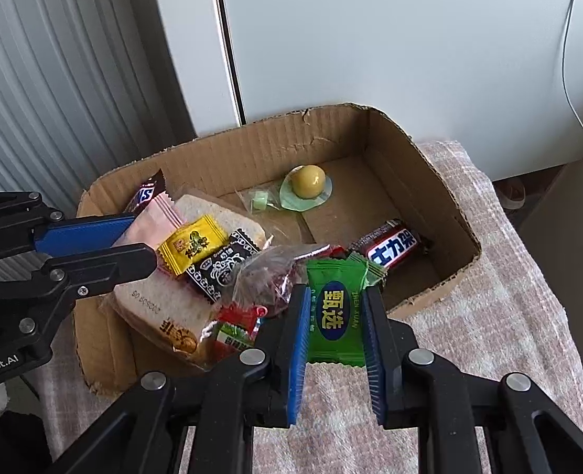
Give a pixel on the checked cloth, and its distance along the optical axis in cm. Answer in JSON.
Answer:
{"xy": [487, 302], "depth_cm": 21.3}

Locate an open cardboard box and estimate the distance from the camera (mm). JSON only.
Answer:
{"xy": [440, 192], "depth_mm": 202}

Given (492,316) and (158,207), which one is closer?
(158,207)

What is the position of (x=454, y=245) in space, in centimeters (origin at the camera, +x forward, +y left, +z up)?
(19.7, -10.9, -0.7)

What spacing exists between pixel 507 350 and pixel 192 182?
0.285 meters

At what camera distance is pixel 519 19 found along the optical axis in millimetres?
196

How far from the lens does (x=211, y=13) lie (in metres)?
0.170

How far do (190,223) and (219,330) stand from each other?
2.82 inches

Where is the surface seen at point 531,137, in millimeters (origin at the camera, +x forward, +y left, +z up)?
(353, -342, 140)

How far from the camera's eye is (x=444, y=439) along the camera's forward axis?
0.167 feet

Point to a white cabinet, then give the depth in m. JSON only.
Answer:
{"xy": [382, 13], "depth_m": 0.195}

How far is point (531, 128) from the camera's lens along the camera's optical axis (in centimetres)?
33.6

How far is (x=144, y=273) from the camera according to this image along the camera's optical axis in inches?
5.51

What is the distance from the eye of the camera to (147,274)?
0.463ft

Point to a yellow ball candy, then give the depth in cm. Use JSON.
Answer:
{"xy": [308, 181], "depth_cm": 25.8}

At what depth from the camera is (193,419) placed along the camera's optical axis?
0.071 metres

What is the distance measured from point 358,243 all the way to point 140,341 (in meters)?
0.176

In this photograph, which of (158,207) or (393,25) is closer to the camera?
(158,207)

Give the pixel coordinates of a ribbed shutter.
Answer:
(42, 40)

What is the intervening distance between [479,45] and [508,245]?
19.0 centimetres

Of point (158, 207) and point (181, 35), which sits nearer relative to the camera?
point (158, 207)

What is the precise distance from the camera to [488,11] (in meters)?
0.192

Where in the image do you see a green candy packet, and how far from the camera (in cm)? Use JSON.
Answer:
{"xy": [334, 320], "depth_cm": 11.8}
